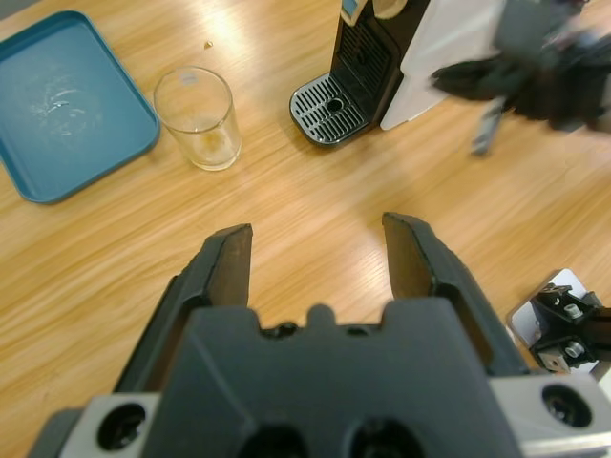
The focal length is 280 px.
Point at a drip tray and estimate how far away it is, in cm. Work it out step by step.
Position in the image: (323, 110)
Edges: (305, 85), (345, 138)
Size in the image = sqrt((345 - 305)^2 + (138 - 85)^2) = 66 px
Physical size ≈ 8.3 cm
Distance from the camera = focal length * physical size / size in the image = 280 * 8.3 / 66 = 35.2 cm
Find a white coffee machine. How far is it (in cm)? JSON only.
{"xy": [391, 42], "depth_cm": 24.5}
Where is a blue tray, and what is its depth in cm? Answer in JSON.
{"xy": [74, 116], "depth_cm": 33.3}
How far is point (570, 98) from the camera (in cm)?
20.4
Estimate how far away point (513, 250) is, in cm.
35.3
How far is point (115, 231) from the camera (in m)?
0.313
